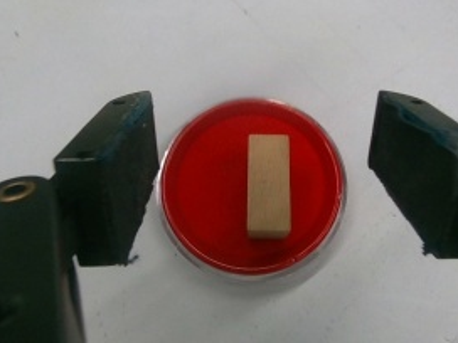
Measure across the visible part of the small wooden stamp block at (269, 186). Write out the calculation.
True span: about 1.4 cm
Edges: (248, 186), (288, 186)
Apparent span = 288 - 248 = 40 px
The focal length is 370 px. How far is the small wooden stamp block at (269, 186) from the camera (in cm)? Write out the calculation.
Distance = focal length * true span / apparent span = 370 * 1.4 / 40 = 12.9 cm
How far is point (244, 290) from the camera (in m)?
0.15
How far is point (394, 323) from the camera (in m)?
0.15
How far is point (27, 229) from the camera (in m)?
0.06
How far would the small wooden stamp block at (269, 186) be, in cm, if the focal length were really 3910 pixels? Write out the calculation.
Distance = focal length * true span / apparent span = 3910 * 1.4 / 40 = 136.8 cm
